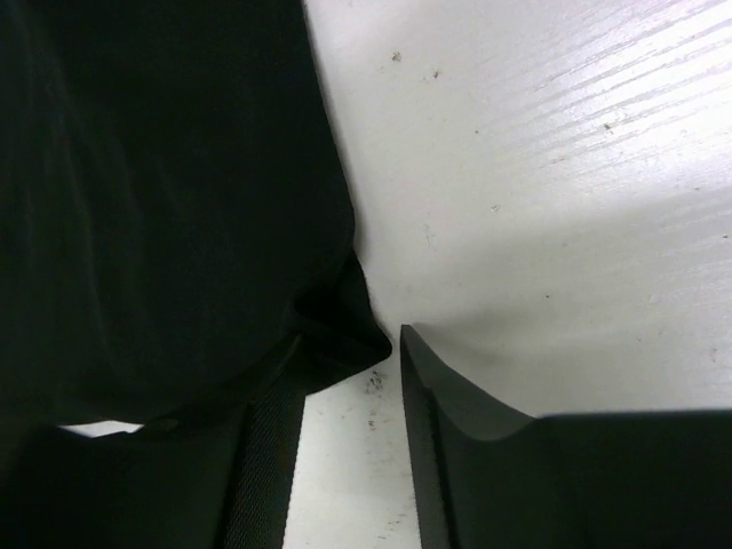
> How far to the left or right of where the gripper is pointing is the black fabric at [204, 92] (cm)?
left 6.0
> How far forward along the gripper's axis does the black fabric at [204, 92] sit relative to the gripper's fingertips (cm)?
9.1
